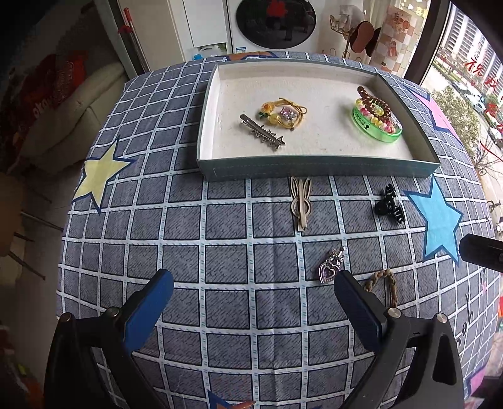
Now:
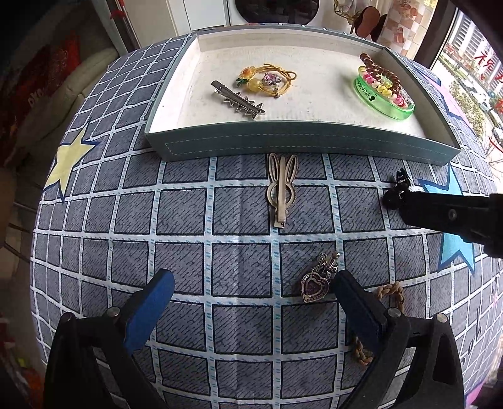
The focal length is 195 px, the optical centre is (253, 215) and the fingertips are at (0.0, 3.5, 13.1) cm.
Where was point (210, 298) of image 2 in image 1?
[254, 285]
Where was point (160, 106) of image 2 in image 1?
[202, 136]
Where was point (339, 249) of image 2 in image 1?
[344, 245]
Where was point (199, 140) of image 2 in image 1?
[240, 167]
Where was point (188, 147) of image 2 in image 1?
[229, 171]
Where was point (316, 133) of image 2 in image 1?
[324, 163]
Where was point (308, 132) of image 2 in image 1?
[319, 162]
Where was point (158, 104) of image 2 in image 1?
[201, 134]
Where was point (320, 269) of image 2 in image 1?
[332, 259]
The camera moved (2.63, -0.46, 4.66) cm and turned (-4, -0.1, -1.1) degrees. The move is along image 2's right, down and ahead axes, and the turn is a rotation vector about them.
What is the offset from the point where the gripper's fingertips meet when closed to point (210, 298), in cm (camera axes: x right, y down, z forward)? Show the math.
In image 1: (254, 285)
Lens distortion: too large to triangulate
Depth by eye ≈ 11.2 cm
Right of the camera ≈ -2.7 cm
Down from the camera ≈ 5.2 cm
Offset = (right, down, depth) - fingertips = (-2.7, 5.2, 11.2) - (0.0, 3.5, 13.1) = (-2.7, 1.7, -1.9) cm
Would the fingertips close on that exact spot? maybe
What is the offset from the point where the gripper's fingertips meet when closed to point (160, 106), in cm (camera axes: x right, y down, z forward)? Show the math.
In image 1: (202, 136)
Lens distortion: too large to triangulate
Depth by eye ≈ 12.5 cm
Right of the camera ≈ -7.5 cm
Down from the camera ≈ -8.7 cm
Offset = (right, down, depth) - fingertips = (-7.5, -8.7, 12.5) - (0.0, 3.5, 13.1) = (-7.5, -12.2, -0.6) cm
Would the fingertips close on that exact spot? no
